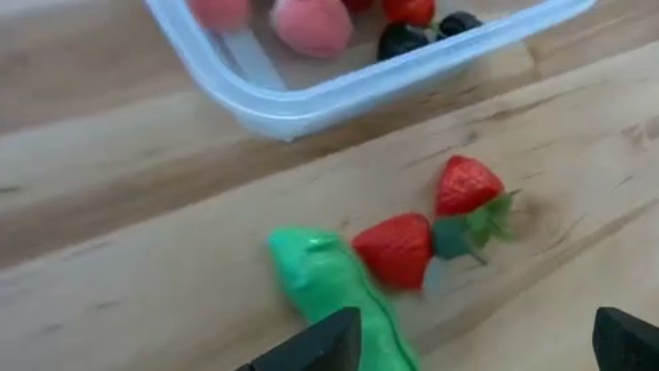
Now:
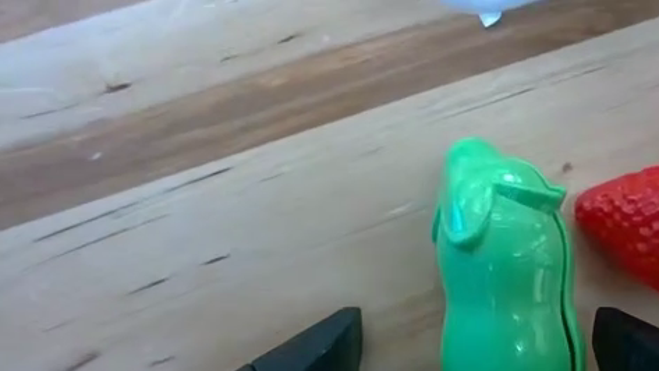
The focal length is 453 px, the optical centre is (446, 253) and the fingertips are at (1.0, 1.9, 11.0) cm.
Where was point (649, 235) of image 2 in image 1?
[385, 256]
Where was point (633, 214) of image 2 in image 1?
[377, 246]
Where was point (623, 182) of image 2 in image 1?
[373, 229]
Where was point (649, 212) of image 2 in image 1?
[384, 244]
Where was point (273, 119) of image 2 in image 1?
[145, 205]
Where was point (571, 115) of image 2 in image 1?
[345, 191]
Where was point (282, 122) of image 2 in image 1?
[154, 205]
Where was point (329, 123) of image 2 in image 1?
[187, 205]
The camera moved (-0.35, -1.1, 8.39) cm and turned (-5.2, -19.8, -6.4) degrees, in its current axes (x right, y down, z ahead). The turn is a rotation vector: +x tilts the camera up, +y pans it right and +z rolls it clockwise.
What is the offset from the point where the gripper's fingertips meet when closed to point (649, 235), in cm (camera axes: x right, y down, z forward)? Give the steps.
Match in image 1: (385, 256)
Lens distortion: small
Corrected for the turn = (385, 256) rotated by (5.2, 19.8, 6.4) degrees = (546, 216)
Disparity in x = 546 - 649 = -103 px
Pixels from centre = 546 - 446 = 100 px
Depth = (focal length × move right - pixels from centre × move ahead) / disparity = (453 × (-0.35) - 100 × 8.39) / (-103) = (-158.55 - 839) / (-103) = -997.55 / (-103) = 9.7 cm
Right of the camera = (x - centre x) × depth / focal length = (649 - 446) × 9.7 / 453 = 4.3 cm
Down from the camera = (y - centre y) × depth / focal length = (235 - 253) × 9.7 / 453 = -0.4 cm
From the fingertips = (right, down, depth) - fingertips = (4.3, -0.4, 9.7) - (1.0, 1.9, 11.0) = (3.3, -2.3, -1.3) cm
Between the fingers? no
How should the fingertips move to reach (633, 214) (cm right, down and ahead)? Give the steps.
Match in image 1: (377, 246)
Lens distortion: small
Corrected for the turn = (377, 246) rotated by (5.2, 19.8, 6.4) degrees = (539, 205)
Disparity in x = 539 - 633 = -94 px
Pixels from centre = 539 - 446 = 93 px
Depth = (focal length × move right - pixels from centre × move ahead) / disparity = (453 × (-0.35) - 93 × 8.39) / (-94) = (-158.55 - 780.27) / (-94) = -938.82 / (-94) = 10.0 cm
Right of the camera = (x - centre x) × depth / focal length = (633 - 446) × 10.0 / 453 = 4.1 cm
Down from the camera = (y - centre y) × depth / focal length = (214 - 253) × 10.0 / 453 = -0.9 cm
From the fingertips = (right, down, depth) - fingertips = (4.1, -0.9, 10.0) - (1.0, 1.9, 11.0) = (3.1, -2.8, -1.0) cm
Between the fingers? no
